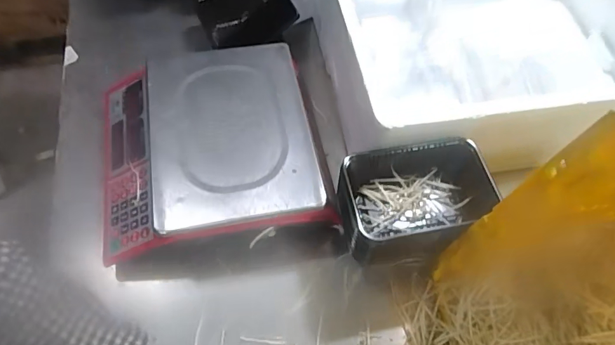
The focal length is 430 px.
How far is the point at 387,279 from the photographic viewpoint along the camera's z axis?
635mm

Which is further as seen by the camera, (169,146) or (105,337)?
(169,146)

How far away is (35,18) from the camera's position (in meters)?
1.711

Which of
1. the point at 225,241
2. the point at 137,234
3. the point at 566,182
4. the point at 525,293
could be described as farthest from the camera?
the point at 225,241

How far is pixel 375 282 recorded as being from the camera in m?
0.632

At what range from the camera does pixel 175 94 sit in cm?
62.7

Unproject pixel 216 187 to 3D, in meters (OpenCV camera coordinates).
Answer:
(-0.118, 0.019, 0.563)

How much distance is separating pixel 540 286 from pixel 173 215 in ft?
1.489

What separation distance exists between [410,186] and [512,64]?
456 mm

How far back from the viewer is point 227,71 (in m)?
0.665

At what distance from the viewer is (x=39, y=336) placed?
37.6 cm

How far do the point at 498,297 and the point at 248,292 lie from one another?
333mm

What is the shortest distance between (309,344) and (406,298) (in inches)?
5.96

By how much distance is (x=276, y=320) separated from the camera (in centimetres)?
59.8

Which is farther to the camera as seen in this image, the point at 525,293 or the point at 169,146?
the point at 169,146

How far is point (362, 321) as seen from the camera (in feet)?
1.961

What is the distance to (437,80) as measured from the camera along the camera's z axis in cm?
80.2

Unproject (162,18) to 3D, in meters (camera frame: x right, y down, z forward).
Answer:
(-0.297, -0.317, 0.884)

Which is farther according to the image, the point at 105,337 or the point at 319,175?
the point at 319,175

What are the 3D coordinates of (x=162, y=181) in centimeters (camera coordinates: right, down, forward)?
(-19.0, 1.1, 56.7)

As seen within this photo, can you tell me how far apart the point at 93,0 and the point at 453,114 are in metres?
0.791

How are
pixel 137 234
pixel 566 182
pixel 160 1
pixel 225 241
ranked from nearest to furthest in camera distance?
pixel 566 182
pixel 137 234
pixel 225 241
pixel 160 1

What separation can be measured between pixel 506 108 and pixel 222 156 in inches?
14.88
